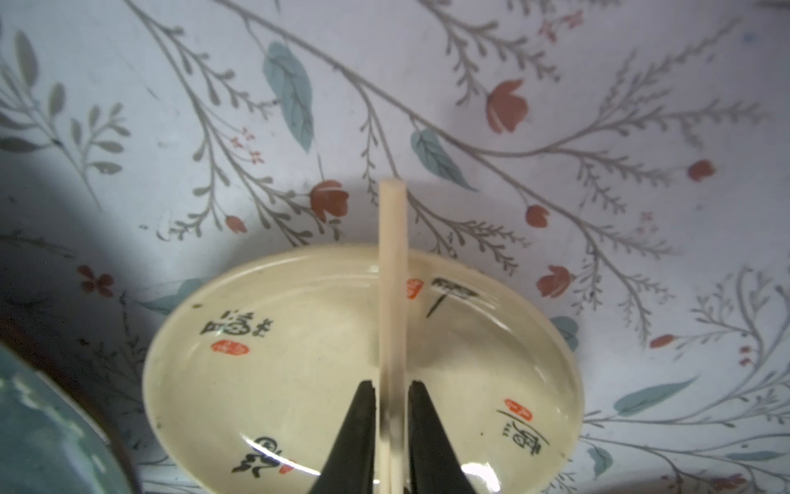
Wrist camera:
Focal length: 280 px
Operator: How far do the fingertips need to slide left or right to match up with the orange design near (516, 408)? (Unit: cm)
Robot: I'd say 4.7 cm to the right.
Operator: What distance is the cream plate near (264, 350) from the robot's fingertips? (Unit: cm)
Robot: The gap is 5.0 cm.
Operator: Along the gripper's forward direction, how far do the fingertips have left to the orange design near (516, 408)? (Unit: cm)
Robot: That'd be 0.6 cm.
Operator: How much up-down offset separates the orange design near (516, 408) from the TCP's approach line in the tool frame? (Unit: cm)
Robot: Target offset 1.3 cm down.
